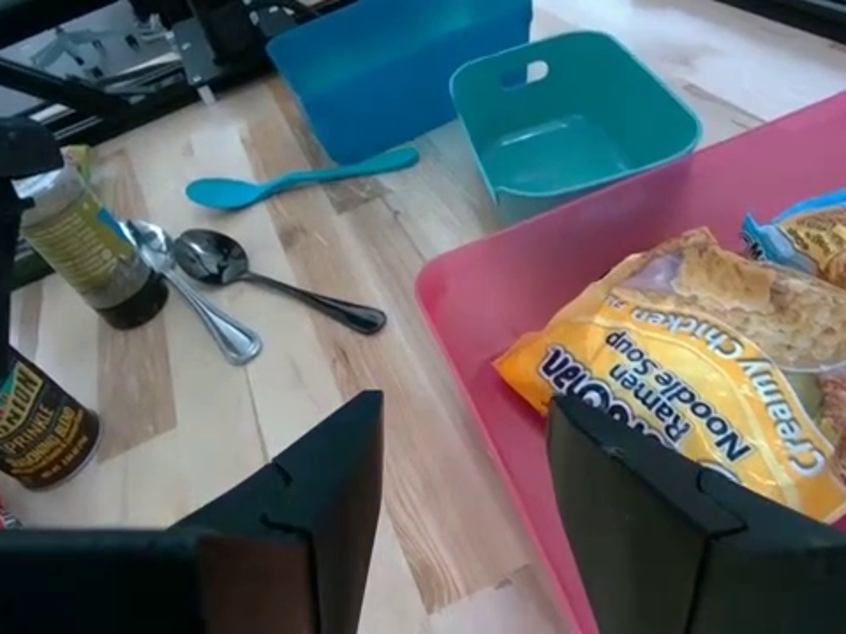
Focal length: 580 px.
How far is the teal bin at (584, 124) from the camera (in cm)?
37.1
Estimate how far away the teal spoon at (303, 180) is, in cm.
44.3
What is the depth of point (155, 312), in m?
0.376
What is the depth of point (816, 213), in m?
0.235
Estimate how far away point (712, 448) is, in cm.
18.8
